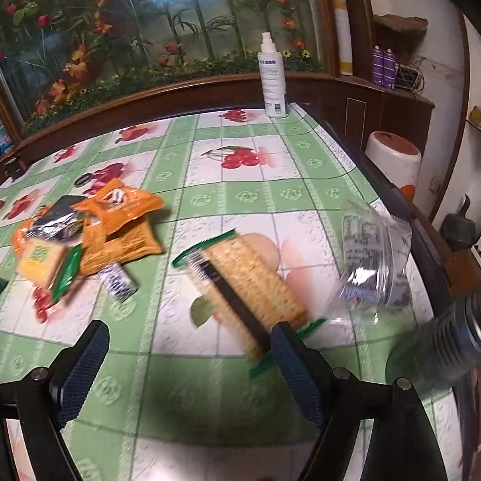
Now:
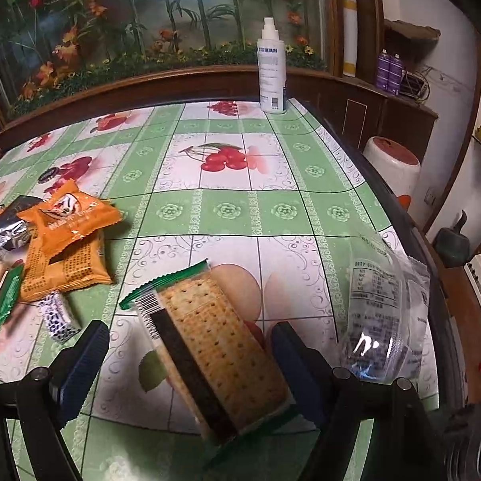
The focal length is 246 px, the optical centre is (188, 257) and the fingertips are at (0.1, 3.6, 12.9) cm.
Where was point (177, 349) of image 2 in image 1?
[222, 285]
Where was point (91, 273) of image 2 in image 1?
[144, 245]
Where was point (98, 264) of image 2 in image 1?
[150, 238]
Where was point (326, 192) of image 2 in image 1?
[324, 178]
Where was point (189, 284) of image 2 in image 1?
[225, 243]
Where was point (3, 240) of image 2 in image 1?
[54, 231]
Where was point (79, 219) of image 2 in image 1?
[131, 205]
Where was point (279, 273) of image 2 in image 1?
[292, 236]
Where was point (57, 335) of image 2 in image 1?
[118, 293]
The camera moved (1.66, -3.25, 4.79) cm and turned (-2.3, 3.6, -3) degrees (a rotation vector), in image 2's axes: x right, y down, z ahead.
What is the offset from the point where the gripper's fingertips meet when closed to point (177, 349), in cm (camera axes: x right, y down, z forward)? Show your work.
Match in image 1: (222, 285)
Lens distortion: small
Corrected for the turn = (222, 285) rotated by (2.3, -3.6, 3) degrees = (205, 276)
Shift in y = 276 - 349 = -73 px
Pixels from centre = 276 - 257 = 19 px
Depth = (focal length * move down - pixels from centre * move ahead) / shift = (246 * (-3.25) - 19 * 4.79) / (-73) = (-799.5 - 91.01) / (-73) = -890.51 / (-73) = 12.2 cm
Right of the camera: about -0.6 cm
Down from the camera: about 4.8 cm
From the fingertips = (right, down, depth) - fingertips = (-0.6, 4.8, 12.2) - (0.1, 3.6, 12.9) = (-0.7, 1.2, -0.7) cm
If I closed now, would that point be between the fingertips? yes
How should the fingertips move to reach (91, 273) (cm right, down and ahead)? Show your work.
Match in image 1: (144, 245)
Lens distortion: small
Corrected for the turn = (144, 245) rotated by (2.3, -3.6, 3) degrees = (129, 232)
Shift in y = 232 - 273 = -41 px
Pixels from centre = 232 - 257 = -25 px
Depth = (focal length * move down - pixels from centre * move ahead) / shift = (246 * (-3.25) - (-25) * 4.79) / (-41) = (-799.5 - (-119.75)) / (-41) = -679.75 / (-41) = 16.6 cm
Right of the camera: about -7.0 cm
Down from the camera: about 1.1 cm
From the fingertips = (right, down, depth) - fingertips = (-7.0, 1.1, 16.6) - (0.1, 3.6, 12.9) = (-7.1, -2.5, 3.7) cm
If I closed now, would that point be between the fingertips? no
